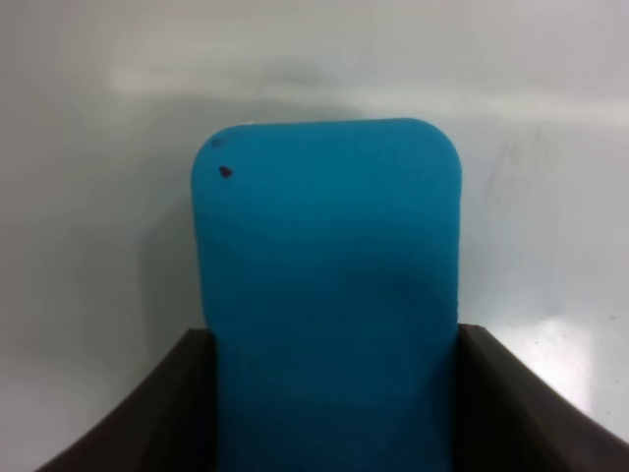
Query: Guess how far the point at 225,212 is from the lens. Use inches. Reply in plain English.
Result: The point at 225,212 lies at roughly 4.8 in from the camera.
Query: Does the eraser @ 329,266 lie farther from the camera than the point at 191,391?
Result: yes
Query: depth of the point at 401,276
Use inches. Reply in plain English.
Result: The point at 401,276 lies at roughly 4.8 in from the camera.
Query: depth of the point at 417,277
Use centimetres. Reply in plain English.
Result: The distance between the lens and the point at 417,277 is 12.2 cm.
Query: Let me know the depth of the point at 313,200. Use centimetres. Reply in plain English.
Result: Relative to the camera, the point at 313,200 sits at a depth of 12.1 cm.
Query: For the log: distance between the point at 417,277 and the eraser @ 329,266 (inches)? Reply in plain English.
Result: Measured in 3D, the distance from the point at 417,277 to the eraser @ 329,266 is 0.7 in.
